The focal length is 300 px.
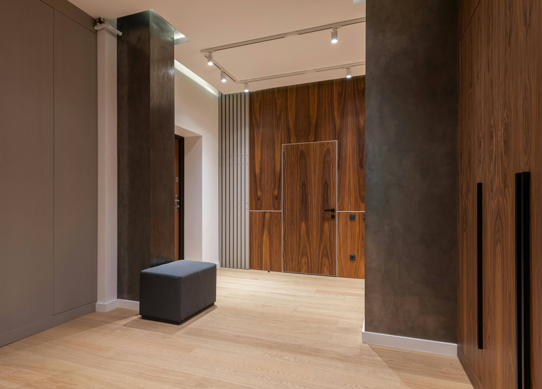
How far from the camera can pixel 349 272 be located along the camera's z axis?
4.80 m

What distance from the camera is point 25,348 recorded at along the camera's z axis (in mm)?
2396

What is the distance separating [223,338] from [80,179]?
211 cm

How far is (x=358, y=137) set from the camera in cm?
479

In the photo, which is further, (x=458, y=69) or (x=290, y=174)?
(x=290, y=174)

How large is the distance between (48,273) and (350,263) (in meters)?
3.89

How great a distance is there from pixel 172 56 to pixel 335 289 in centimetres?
363

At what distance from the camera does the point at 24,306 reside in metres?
2.55

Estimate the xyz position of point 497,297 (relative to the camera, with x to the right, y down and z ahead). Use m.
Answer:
(1.17, 0.53, 1.56)

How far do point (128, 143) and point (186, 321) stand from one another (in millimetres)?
2004

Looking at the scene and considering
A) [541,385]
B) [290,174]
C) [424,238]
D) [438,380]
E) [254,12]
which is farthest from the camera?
[290,174]

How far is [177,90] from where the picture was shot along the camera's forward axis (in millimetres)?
4477

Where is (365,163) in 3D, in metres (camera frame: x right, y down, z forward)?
(0.79, -0.26, 2.53)

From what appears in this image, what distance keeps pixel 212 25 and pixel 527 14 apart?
2.87 meters

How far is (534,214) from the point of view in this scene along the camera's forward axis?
121 centimetres

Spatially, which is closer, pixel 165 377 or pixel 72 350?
pixel 165 377

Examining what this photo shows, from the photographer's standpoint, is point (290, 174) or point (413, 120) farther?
point (290, 174)

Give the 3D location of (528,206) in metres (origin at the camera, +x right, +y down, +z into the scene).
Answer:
(1.07, 0.05, 1.26)

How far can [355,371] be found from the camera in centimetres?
209

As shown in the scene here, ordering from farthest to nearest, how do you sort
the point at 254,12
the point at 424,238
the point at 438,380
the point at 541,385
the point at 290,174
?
the point at 290,174 → the point at 254,12 → the point at 424,238 → the point at 438,380 → the point at 541,385

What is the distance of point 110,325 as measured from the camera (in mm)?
2883

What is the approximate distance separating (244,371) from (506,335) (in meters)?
1.55

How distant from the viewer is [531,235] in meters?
1.24
